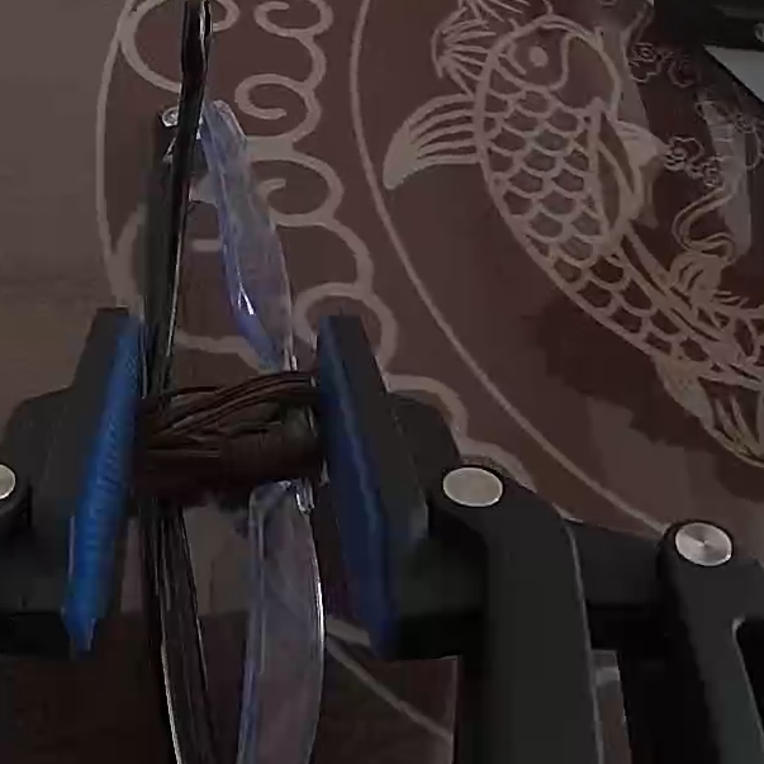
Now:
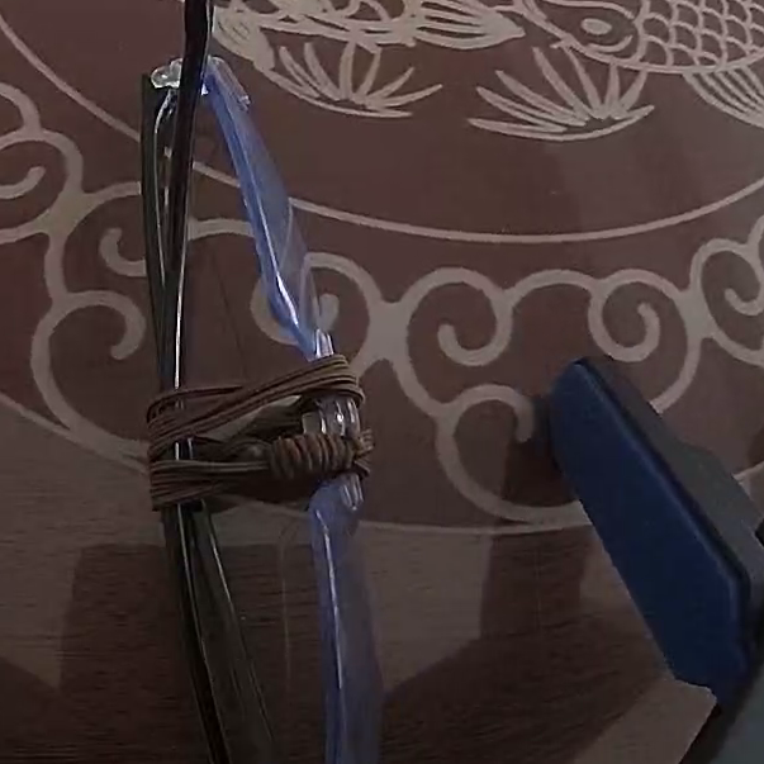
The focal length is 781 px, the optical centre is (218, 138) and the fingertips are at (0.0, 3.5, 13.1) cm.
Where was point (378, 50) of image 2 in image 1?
out of view
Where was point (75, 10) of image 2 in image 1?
[521, 341]
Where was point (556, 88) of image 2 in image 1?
out of view
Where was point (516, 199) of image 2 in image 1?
out of view
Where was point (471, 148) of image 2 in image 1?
out of view
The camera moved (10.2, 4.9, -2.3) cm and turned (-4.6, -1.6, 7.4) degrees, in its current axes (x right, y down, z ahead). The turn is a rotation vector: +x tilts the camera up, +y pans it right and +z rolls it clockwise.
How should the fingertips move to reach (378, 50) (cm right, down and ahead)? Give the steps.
Same point in image 1: out of view, so can't triangulate
Estimated depth ~ 15.7 cm
Right of the camera = (x - centre x) * depth / focal length = (378 - 218) * 15.7 / 781 = 3.2 cm
Down from the camera = (y - centre y) * depth / focal length = (50 - 138) * 15.7 / 781 = -1.8 cm
From the fingertips = (right, down, depth) - fingertips = (3.2, -1.8, 15.7) - (0.0, 3.5, 13.1) = (3.2, -5.3, 2.6) cm
Would closing now pinch that exact spot? no
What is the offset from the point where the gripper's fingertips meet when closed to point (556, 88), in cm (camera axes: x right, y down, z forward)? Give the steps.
Same point in image 1: out of view, so can't triangulate
Estimated depth ~ 15.2 cm
Right of the camera ~ 7.1 cm
Down from the camera ~ -1.1 cm
From the fingertips = (right, down, depth) - fingertips = (7.1, -1.1, 15.2) - (0.0, 3.5, 13.1) = (7.1, -4.6, 2.1) cm
Would closing now pinch that exact spot? no
